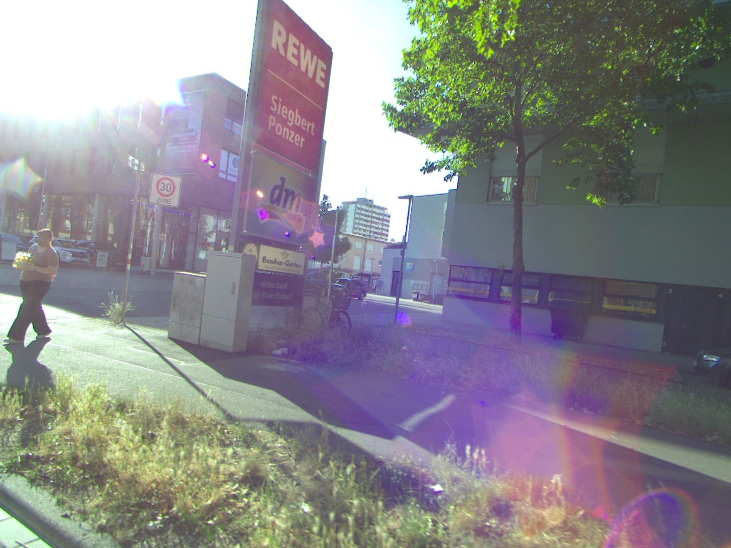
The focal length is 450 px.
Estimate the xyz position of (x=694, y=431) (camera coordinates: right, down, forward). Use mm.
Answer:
(3767, 1751, 5384)

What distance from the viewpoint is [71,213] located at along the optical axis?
43.6 m

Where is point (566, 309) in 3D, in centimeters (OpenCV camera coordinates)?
(739, 127, 1710)

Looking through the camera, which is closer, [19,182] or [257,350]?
[257,350]

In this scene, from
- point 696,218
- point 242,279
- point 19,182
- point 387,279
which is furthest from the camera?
point 387,279

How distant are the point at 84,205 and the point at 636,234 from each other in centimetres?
4647

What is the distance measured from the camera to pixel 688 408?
575cm

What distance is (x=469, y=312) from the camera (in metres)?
20.0

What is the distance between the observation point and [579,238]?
18166 mm

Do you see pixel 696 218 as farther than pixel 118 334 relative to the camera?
Yes

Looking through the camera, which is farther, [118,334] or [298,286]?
[298,286]

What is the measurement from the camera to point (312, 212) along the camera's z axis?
9.71 m

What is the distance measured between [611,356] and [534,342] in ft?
7.70

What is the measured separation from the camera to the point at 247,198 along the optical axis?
7912 millimetres

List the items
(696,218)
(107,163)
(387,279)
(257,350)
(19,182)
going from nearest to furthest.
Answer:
1. (257,350)
2. (696,218)
3. (107,163)
4. (19,182)
5. (387,279)

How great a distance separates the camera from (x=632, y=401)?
19.3ft

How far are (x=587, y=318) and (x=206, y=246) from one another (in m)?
28.1

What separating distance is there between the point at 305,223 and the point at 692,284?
1445cm

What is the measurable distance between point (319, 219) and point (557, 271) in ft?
65.7

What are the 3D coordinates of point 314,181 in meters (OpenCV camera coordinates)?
(-1.11, -1.88, 9.61)

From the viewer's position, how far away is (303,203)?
935 centimetres

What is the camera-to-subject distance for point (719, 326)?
52.4 ft

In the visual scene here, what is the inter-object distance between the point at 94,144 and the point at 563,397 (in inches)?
1503
